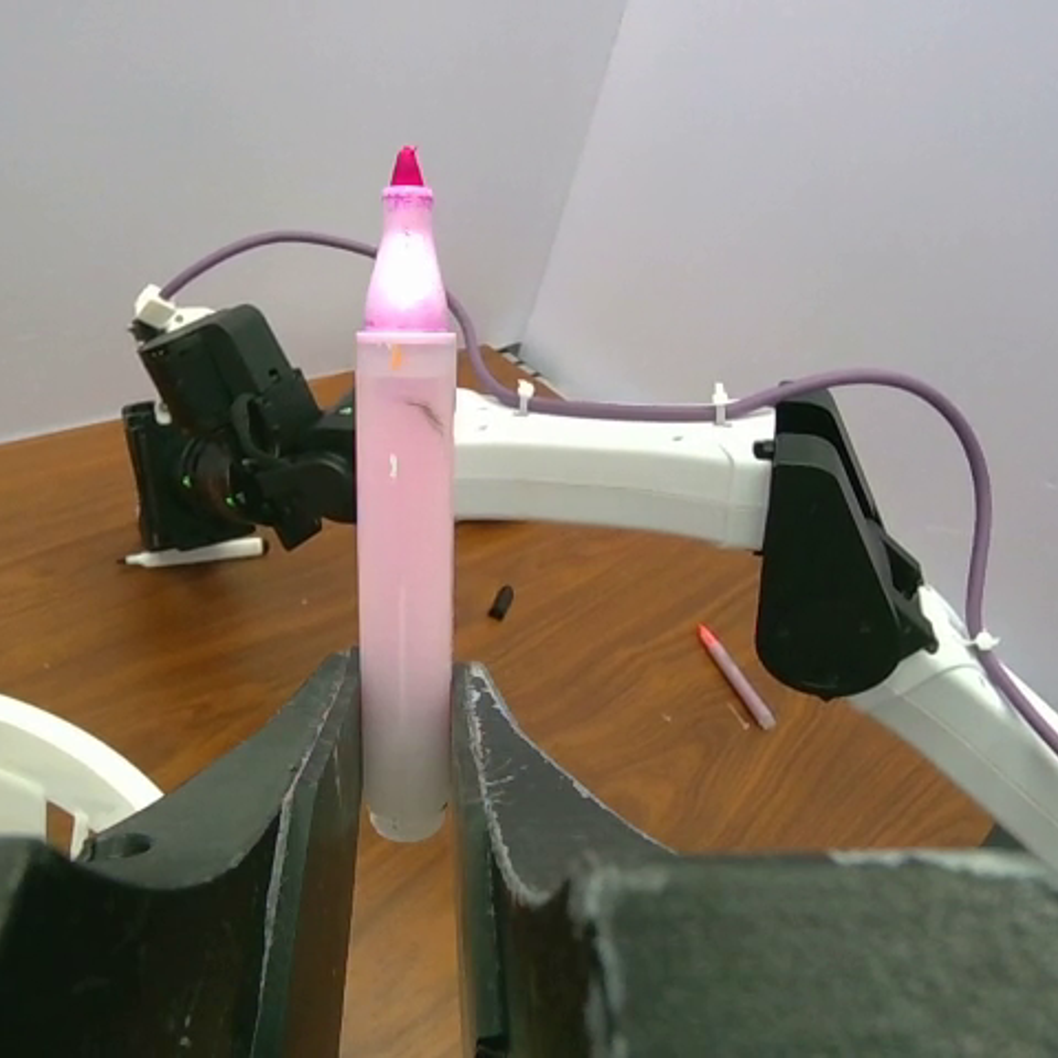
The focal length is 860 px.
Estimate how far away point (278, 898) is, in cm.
6.6
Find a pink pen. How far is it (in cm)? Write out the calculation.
Pixel: (404, 397)
Edge pixels: (399, 840), (409, 148)
Apparent span = √((409 - 399)² + (840 - 148)²) = 692 px
True span ≈ 10.4 cm
Distance from the camera = focal length × true span / apparent span = 860 × 10.4 / 692 = 12.9 cm
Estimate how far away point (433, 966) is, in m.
0.45
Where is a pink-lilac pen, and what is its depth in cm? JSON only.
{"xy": [713, 644], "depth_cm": 70.1}
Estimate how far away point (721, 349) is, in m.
0.90
